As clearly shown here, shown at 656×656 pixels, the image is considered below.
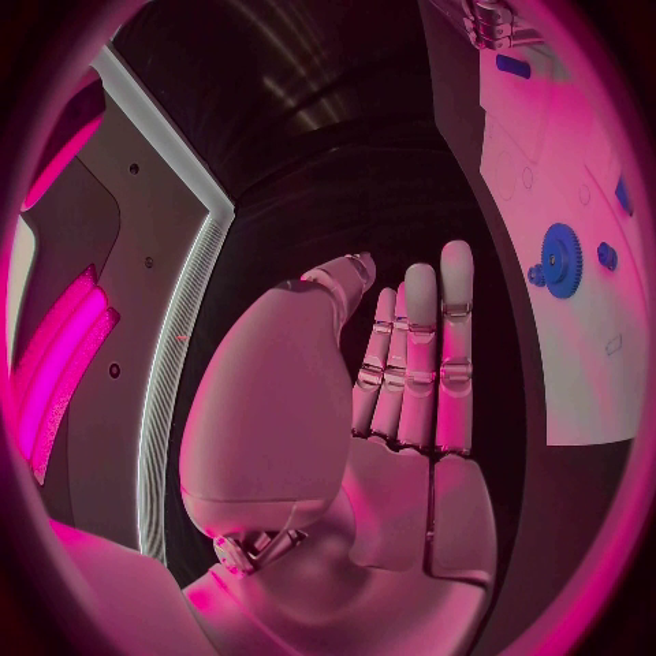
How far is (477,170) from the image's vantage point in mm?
250

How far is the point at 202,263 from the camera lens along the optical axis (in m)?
1.39

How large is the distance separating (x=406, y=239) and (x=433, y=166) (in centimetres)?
39.5

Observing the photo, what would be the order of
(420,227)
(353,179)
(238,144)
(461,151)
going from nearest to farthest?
(461,151) → (420,227) → (353,179) → (238,144)

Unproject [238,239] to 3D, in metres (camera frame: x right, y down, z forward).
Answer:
(-0.727, -0.568, 1.305)

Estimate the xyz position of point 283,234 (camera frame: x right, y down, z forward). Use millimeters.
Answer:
(-282, -459, 1046)

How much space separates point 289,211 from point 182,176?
1.35 m

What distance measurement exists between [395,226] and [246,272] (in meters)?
0.93

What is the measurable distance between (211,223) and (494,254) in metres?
2.07

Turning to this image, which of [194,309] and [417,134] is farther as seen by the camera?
[194,309]

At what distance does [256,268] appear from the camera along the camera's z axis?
3.590ft

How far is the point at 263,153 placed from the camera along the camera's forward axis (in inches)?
47.26

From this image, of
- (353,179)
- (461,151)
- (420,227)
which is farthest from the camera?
(353,179)

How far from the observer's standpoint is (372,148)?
0.88 metres

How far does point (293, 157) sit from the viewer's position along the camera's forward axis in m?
1.16

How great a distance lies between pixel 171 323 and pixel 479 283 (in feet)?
6.41

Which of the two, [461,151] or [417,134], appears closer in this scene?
[461,151]

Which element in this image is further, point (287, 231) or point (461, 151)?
point (287, 231)

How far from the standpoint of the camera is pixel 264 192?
1303 mm

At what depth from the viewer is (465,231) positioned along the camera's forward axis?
0.57 meters

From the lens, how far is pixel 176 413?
1.19 metres

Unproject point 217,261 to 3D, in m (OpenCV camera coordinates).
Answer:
(-0.968, -0.468, 1.394)

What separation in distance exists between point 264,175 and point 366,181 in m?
0.99
